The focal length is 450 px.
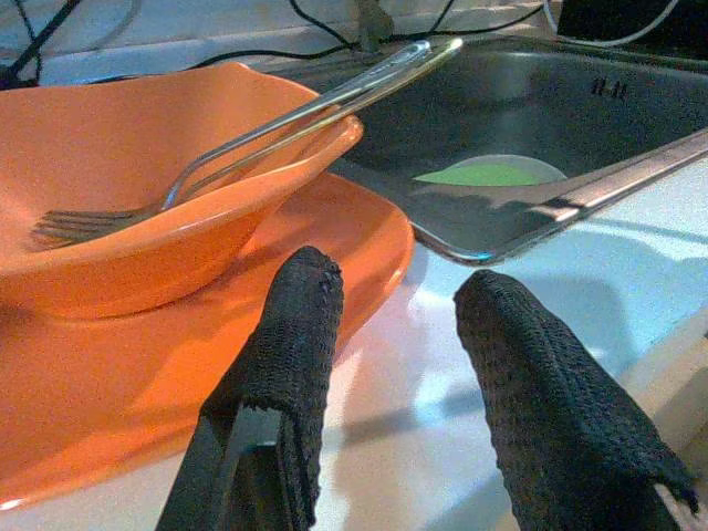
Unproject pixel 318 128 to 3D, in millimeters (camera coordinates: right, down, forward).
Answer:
(-16, -56, 178)

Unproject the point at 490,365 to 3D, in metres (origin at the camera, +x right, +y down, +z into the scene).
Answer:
(0.025, 0.019, 0.086)

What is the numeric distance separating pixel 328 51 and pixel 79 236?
0.489 metres

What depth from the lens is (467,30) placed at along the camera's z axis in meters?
0.735

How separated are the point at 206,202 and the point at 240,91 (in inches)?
6.43

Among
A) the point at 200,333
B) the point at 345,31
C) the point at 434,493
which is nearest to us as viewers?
the point at 434,493

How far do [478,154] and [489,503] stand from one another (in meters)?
0.632

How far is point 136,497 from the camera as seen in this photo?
0.119 meters

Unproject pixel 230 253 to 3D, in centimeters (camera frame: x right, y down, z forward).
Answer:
(-4.4, -0.5, 15.5)

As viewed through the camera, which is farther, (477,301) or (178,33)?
(178,33)

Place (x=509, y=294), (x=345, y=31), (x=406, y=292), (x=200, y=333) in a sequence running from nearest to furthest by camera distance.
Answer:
(x=509, y=294) < (x=200, y=333) < (x=406, y=292) < (x=345, y=31)

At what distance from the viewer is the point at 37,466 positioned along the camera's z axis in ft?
0.373

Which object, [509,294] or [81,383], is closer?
[509,294]

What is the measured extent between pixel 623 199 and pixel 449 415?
0.188 m

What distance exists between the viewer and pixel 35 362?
14.5 centimetres

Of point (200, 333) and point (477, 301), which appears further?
point (200, 333)

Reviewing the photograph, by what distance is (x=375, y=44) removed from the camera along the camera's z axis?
576mm

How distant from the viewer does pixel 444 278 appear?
20.0 cm

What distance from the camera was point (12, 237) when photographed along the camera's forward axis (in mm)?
190

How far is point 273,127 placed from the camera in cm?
17.8

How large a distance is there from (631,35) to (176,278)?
0.725 metres

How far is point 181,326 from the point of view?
0.526ft

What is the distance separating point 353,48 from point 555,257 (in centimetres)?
49.2
